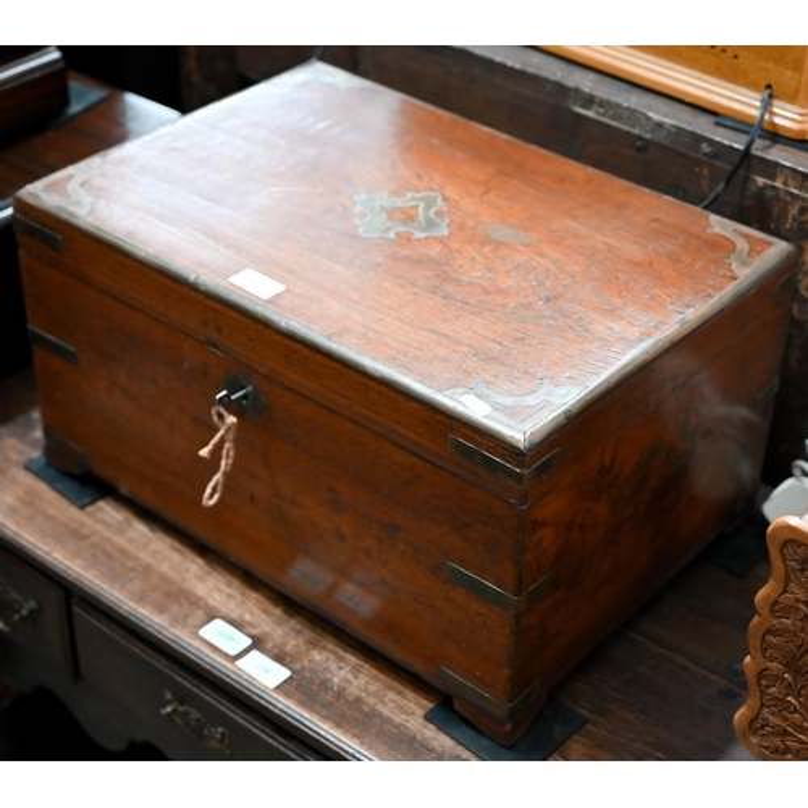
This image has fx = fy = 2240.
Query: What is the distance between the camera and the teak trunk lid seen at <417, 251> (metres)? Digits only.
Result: 1.69
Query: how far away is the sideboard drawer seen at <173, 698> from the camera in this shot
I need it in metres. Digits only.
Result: 1.79
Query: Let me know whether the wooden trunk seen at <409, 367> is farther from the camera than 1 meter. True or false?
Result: True.
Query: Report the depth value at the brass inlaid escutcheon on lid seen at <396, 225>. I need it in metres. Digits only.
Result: 1.72
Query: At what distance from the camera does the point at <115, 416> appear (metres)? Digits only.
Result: 1.81
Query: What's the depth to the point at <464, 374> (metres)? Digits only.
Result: 1.57
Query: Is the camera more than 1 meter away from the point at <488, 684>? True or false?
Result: True.
